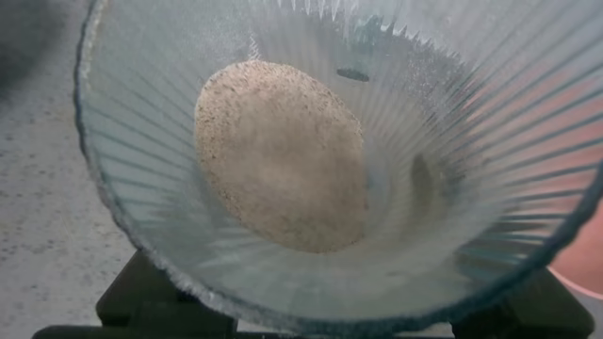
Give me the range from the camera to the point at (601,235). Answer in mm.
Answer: 244 mm
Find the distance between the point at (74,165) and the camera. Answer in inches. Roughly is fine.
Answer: 9 in
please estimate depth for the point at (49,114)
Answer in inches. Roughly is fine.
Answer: 9 in
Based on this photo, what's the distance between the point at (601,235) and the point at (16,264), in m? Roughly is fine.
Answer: 0.43 m
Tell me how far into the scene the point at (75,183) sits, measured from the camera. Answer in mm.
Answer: 222 mm
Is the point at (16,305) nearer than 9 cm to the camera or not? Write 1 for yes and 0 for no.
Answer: 0
